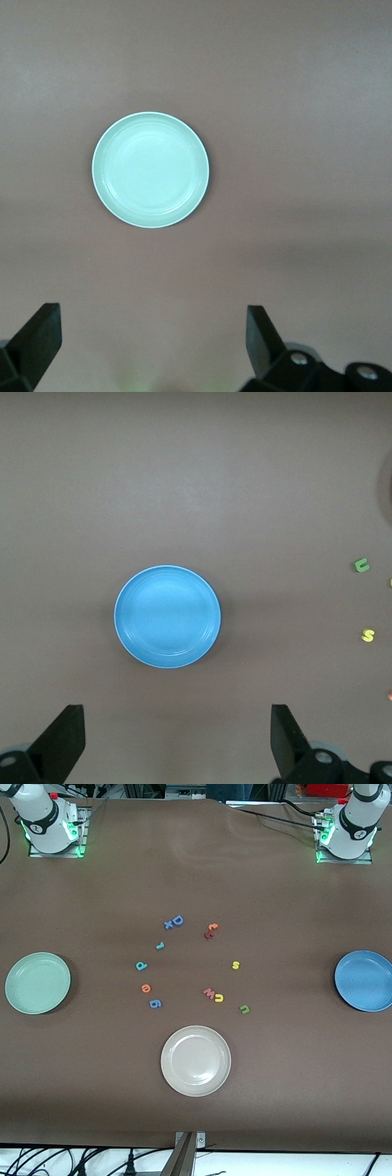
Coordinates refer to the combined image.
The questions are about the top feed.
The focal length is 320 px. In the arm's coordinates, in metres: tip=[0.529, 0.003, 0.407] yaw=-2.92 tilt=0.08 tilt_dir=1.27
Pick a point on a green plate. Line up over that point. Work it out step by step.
Green plate: at (150, 168)
Going straight down, the gripper lands at: (177, 189)
Offset right in the image ~ -0.047 m
Offset up in the image ~ 0.038 m
Image right, in the arm's axes = (cos(yaw), sin(yaw)) = (cos(-2.92), sin(-2.92)) = (-0.976, -0.220)
Image up, in the arm's axes = (-sin(yaw), cos(yaw)) = (0.220, -0.976)
Move = offset right * image right + offset up * image up = -0.047 * (-0.976, -0.220) + 0.038 * (0.220, -0.976) = (0.054, -0.027) m
New position = tip + move = (0.529, 0.003) + (0.054, -0.027) = (0.583, -0.024) m
Length of the move = sqrt(0.054**2 + (-0.027)**2) = 0.060 m
Lined up to begin with (within 0.02 m)? 0.060 >= 0.02, so no
